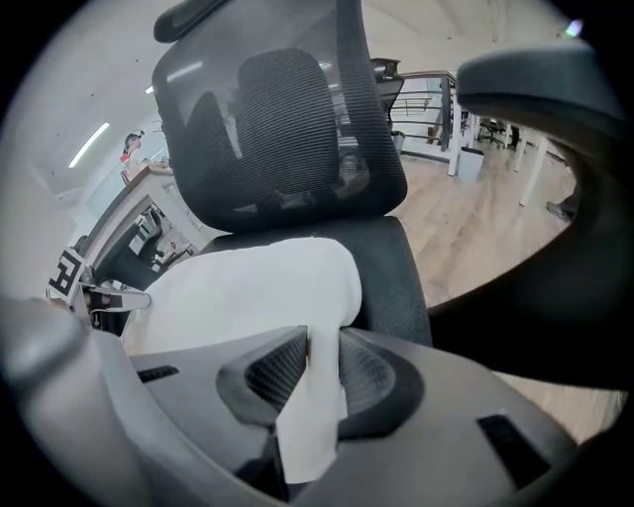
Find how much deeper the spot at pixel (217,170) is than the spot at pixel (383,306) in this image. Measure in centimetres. 8.2 cm
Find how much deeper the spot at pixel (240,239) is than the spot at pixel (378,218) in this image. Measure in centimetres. 9.2 cm
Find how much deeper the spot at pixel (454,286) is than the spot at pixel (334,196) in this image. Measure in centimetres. 27.5 cm
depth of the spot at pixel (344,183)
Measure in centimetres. 21.5 cm
